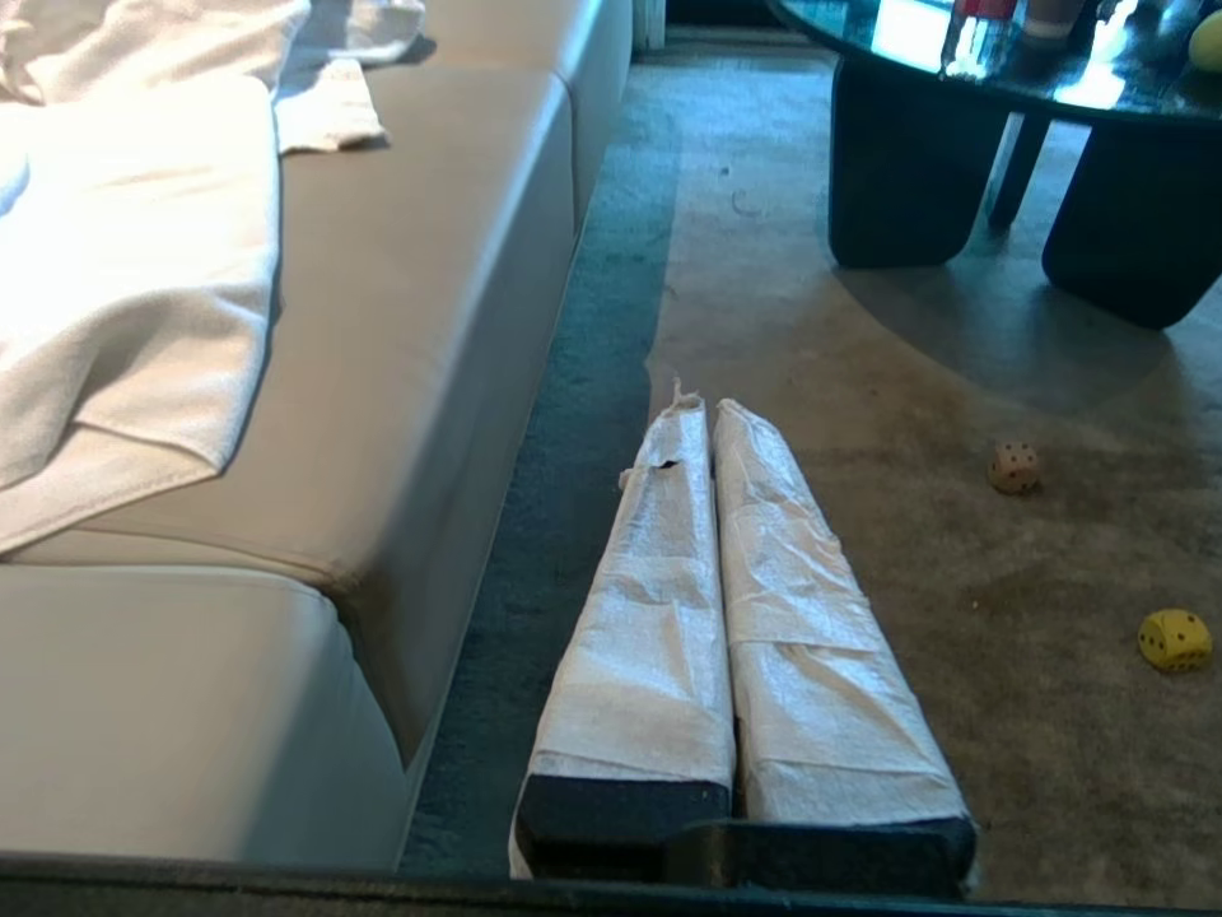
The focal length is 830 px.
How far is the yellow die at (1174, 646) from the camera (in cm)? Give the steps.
Actual size ≈ 6.5 cm
Endpoints: (1174, 609), (1174, 671)
Size in pixels = 671 - 609 = 62 px
Distance from the camera = focal length × actual size / size in pixels = 830 × 6.5 / 62 = 87.0 cm
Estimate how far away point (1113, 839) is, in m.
0.76
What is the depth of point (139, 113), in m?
0.74
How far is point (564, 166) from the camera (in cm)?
97.5
